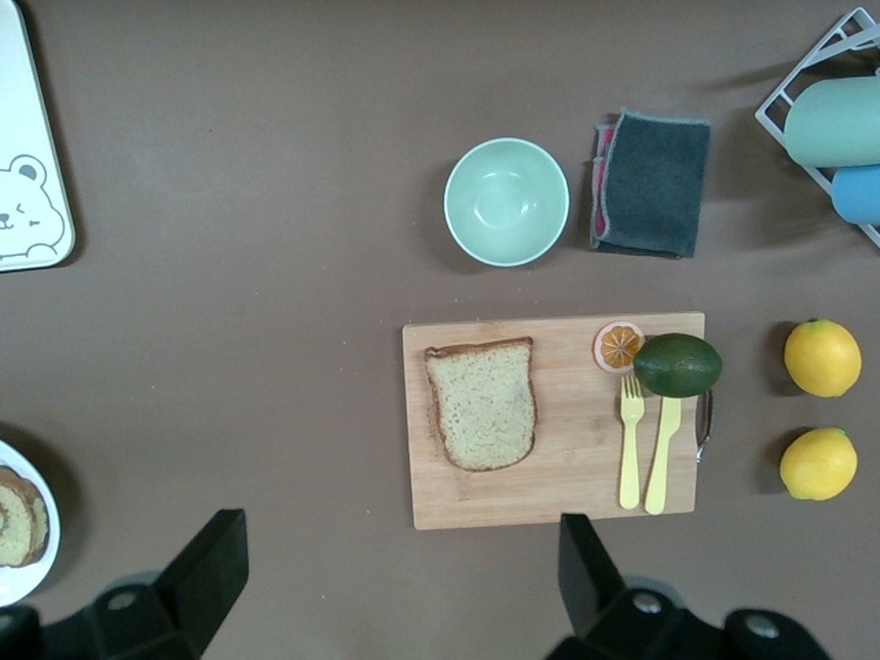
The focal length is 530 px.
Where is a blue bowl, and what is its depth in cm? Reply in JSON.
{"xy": [505, 200], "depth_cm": 54.8}
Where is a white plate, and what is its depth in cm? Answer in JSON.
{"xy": [32, 576], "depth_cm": 58.7}
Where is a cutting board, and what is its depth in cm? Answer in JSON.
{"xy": [569, 475], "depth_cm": 60.4}
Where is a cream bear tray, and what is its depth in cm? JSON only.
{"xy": [35, 213], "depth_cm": 54.0}
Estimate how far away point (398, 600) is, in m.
0.640
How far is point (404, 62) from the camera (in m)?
0.530
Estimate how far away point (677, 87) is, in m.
0.542
